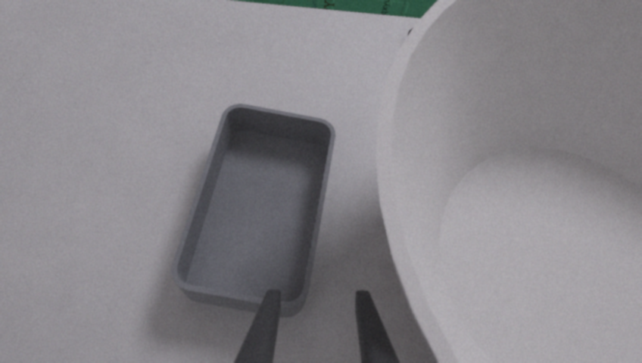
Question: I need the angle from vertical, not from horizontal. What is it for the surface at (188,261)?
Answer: 2 degrees

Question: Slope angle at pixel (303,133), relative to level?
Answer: 90 degrees

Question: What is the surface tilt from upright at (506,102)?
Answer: 31 degrees

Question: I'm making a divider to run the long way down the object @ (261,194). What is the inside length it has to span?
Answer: 9.5 cm

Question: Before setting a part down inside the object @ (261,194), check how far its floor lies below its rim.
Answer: 2.2 cm

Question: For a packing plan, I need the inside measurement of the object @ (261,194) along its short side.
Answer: 5.5 cm

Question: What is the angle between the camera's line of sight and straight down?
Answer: 28 degrees

